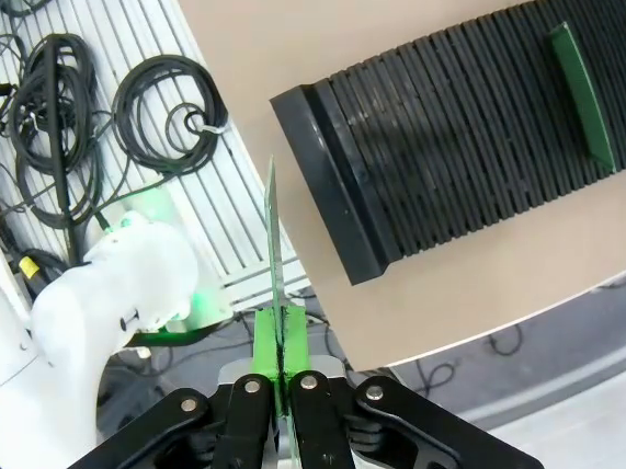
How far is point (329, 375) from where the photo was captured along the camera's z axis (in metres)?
0.11

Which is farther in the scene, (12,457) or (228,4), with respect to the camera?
(228,4)

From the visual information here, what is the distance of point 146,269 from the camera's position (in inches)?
18.91

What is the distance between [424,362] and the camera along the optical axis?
1402 millimetres

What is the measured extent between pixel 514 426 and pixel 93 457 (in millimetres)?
1784

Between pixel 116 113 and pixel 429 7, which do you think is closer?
pixel 429 7

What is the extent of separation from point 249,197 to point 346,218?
24.0cm

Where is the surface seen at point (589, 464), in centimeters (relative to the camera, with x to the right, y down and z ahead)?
(100.3, 82.9, 101.0)

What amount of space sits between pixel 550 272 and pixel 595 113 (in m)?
0.17

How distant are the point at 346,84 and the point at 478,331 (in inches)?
11.02

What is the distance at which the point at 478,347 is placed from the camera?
1.35m

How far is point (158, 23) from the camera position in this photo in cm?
49.7

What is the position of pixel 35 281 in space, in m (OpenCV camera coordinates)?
(-0.521, 0.089, 0.617)

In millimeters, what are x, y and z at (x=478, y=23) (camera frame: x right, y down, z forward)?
(145, -183, 291)

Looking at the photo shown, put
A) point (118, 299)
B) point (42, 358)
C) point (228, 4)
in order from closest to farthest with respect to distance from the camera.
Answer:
point (42, 358)
point (228, 4)
point (118, 299)

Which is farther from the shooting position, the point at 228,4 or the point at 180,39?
the point at 180,39

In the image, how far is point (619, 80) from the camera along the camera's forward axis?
0.908 feet

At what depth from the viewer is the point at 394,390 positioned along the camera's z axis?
0.10m

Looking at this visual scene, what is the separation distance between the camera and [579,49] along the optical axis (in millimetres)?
277

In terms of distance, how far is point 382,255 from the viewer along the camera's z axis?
347 millimetres

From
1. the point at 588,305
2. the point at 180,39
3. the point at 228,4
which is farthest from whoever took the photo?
the point at 588,305

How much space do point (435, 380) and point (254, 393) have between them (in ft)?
4.94

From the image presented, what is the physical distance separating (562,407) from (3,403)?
1830mm
